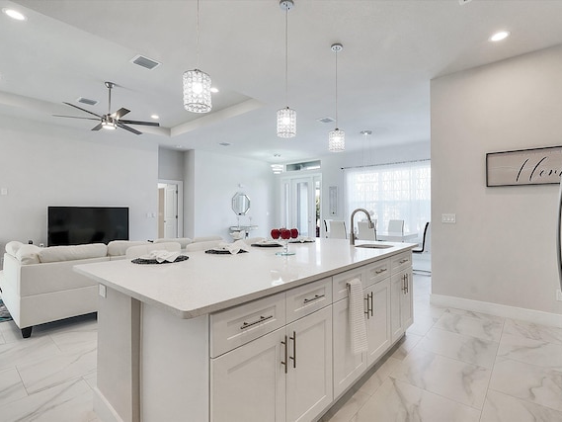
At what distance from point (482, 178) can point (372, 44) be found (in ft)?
6.36

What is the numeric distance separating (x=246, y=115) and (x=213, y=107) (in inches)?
27.8

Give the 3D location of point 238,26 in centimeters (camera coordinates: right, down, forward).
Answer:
(-37, -163, 257)

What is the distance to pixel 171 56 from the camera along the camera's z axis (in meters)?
3.10

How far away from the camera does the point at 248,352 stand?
1.17 meters

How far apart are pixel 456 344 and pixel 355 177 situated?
5854 mm

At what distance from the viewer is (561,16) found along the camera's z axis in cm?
238

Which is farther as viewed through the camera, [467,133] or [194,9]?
[467,133]

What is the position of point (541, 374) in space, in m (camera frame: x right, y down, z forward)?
(1.89, 1.18, 2.03)

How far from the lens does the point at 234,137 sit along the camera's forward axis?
6455 mm

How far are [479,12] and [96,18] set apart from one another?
3.16 m

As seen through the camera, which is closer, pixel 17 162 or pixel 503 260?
pixel 503 260

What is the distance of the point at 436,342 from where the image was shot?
2.58m

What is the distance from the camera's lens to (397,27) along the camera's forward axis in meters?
2.53

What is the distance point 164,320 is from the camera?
1272mm

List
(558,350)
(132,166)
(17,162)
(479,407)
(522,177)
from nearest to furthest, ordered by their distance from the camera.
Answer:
1. (479,407)
2. (558,350)
3. (522,177)
4. (17,162)
5. (132,166)

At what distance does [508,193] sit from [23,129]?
7.59 meters

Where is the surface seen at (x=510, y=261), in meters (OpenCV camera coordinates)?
(2.50, 0.55, 3.08)

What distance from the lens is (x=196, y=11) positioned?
7.87ft

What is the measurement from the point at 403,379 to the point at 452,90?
3.23 metres

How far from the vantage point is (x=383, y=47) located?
2.86m

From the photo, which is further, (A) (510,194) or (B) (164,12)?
(A) (510,194)

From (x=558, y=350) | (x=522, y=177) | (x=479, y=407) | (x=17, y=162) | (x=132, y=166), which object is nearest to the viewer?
(x=479, y=407)
